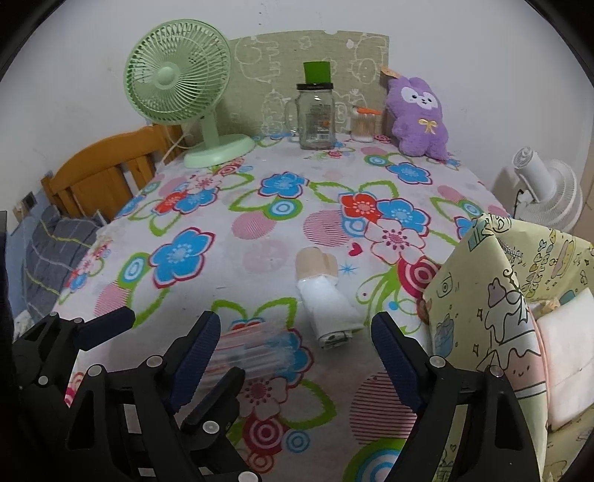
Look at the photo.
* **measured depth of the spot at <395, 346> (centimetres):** 8.4
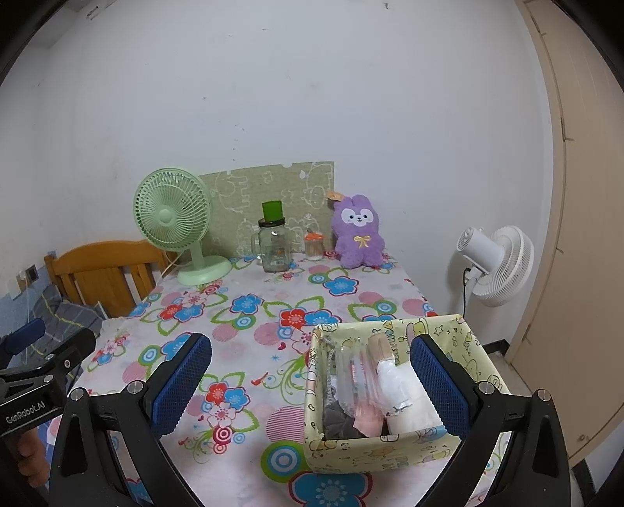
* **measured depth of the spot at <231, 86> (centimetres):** 55.0
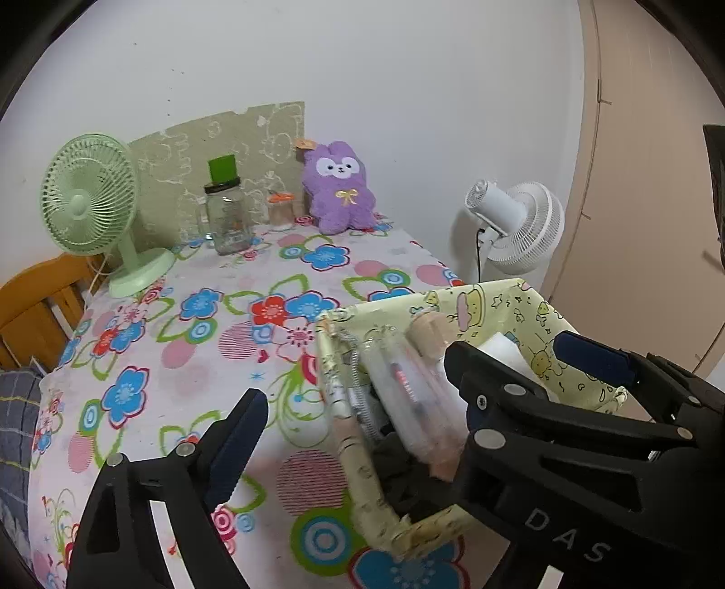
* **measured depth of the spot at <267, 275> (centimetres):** 42.1
